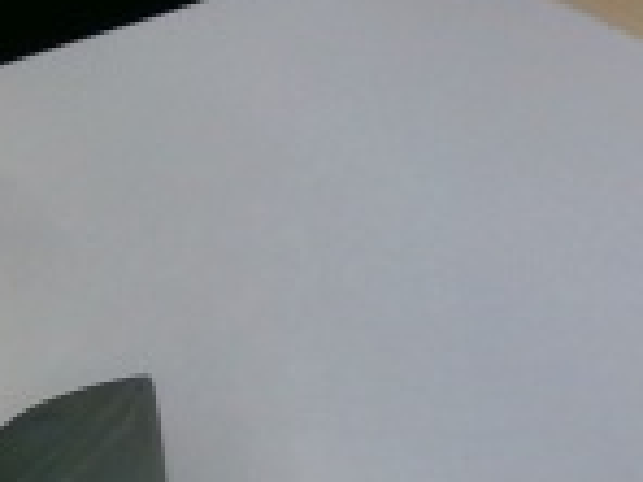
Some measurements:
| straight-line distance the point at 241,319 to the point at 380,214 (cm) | 7.2 |
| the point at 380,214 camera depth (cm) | 37.1 |
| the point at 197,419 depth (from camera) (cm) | 29.7 |
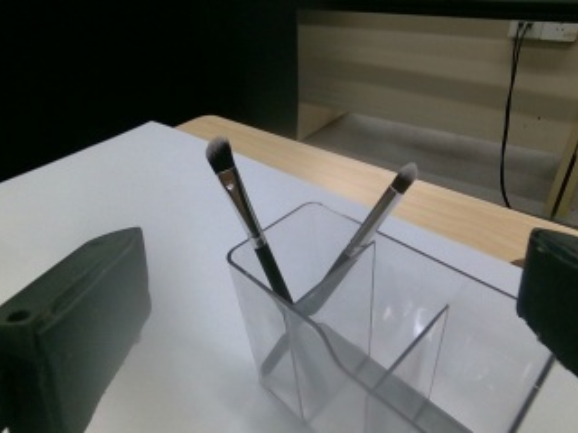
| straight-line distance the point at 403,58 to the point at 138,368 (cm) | 141.1 |
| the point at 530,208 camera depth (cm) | 143.0 |
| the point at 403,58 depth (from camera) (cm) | 139.1 |
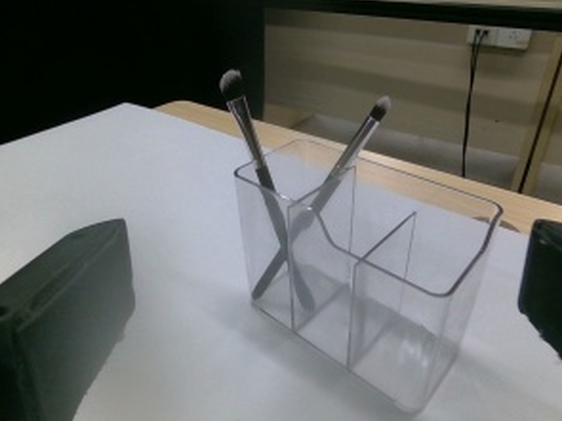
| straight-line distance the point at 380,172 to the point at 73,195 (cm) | 31.9 |
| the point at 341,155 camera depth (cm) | 23.9 |
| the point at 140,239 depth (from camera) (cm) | 34.9 |
